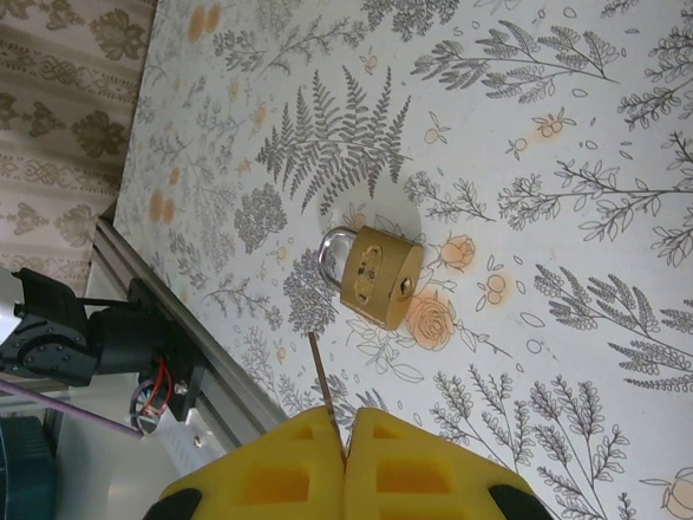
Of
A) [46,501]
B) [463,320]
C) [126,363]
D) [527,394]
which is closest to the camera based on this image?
[527,394]

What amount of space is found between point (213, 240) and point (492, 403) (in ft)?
0.965

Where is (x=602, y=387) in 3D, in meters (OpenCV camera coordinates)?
(0.099, 0.049, 0.178)

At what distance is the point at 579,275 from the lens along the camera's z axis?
18.8cm

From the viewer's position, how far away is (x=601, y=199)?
0.184 meters

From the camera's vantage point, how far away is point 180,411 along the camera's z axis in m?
0.420

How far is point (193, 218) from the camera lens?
17.84 inches

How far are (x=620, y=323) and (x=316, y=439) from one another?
0.146m

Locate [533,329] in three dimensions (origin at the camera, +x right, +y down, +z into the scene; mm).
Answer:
(81, 30, 200)

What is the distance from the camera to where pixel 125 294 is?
582 millimetres

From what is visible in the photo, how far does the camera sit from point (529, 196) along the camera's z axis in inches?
8.09

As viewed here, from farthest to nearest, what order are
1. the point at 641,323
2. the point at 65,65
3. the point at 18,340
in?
1. the point at 65,65
2. the point at 18,340
3. the point at 641,323

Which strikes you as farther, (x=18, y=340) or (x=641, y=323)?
(x=18, y=340)

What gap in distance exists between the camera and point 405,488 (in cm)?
7.3

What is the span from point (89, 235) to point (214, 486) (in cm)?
74.7

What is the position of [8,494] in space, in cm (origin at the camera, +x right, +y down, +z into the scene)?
(-49.6, 34.4, 66.2)

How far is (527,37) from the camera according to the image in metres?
0.212

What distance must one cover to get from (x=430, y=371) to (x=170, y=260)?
1.130ft

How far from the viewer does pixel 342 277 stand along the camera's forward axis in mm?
264

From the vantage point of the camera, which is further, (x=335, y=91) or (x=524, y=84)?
(x=335, y=91)

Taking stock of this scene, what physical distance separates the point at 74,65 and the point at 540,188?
66.1 cm

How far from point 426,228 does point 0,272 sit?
35.1 cm

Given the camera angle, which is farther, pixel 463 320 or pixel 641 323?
pixel 463 320
